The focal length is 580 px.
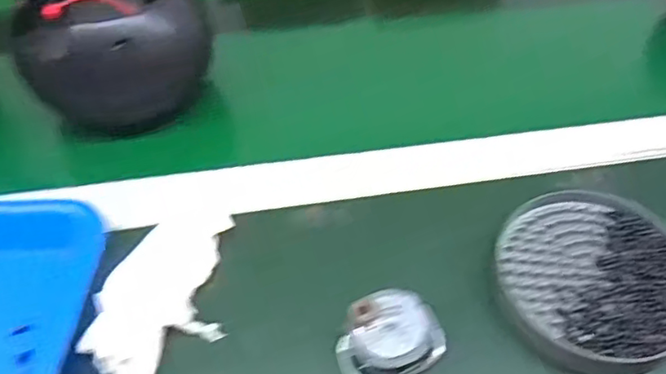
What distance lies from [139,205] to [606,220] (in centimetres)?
29.0

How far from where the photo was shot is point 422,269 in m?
0.382

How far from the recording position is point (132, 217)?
13.99 inches

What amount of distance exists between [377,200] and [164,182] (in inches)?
5.53

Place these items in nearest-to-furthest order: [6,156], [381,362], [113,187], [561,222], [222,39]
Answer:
[381,362]
[561,222]
[113,187]
[6,156]
[222,39]

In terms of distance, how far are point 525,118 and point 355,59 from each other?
0.906 ft

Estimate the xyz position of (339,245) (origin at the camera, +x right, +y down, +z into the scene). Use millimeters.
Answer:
(5, 39, 384)

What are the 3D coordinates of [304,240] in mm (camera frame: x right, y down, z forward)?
(-18, 35, 381)

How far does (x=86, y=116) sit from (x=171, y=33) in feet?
0.313

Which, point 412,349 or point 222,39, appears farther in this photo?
point 222,39

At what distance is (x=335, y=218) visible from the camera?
0.384 meters

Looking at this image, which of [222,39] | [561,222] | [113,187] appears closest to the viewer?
[561,222]

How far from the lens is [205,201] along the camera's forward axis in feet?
1.218

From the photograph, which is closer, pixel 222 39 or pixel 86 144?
pixel 86 144

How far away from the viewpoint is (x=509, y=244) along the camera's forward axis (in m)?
0.345

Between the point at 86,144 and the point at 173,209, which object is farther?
the point at 86,144

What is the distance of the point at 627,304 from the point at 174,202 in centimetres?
27.5

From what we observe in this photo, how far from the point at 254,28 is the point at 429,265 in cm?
56.6

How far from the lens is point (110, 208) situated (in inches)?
14.30

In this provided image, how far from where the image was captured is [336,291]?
1.253ft

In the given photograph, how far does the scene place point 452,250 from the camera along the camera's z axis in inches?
15.02

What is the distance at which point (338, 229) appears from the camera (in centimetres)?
38.4

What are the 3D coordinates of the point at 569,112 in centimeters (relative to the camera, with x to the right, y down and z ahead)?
(30.1, -9.5, 71.0)
